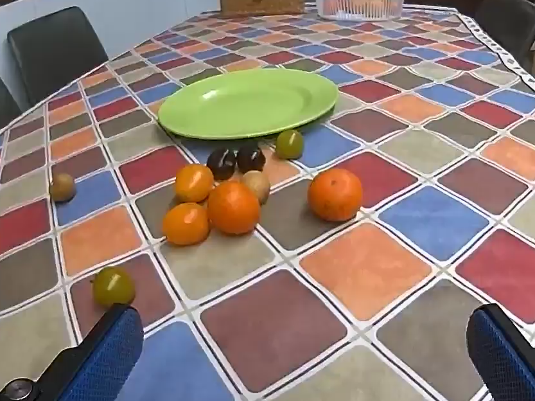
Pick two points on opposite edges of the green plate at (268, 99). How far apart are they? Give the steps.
Actual size ≈ 21.8 cm
Edge pixels: (158, 114), (338, 93)
Size in the image = √((338 - 158)² + (114 - 93)²) = 181 px
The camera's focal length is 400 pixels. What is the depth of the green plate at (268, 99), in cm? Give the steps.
Depth = focal length · actual size / size in the image = 400 · 21.8 / 181 = 48.2 cm
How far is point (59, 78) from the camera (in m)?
1.072
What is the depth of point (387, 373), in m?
0.192
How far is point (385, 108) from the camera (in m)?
0.473
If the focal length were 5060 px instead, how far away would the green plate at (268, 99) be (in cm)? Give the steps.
Depth = focal length · actual size / size in the image = 5060 · 21.8 / 181 = 609.4 cm
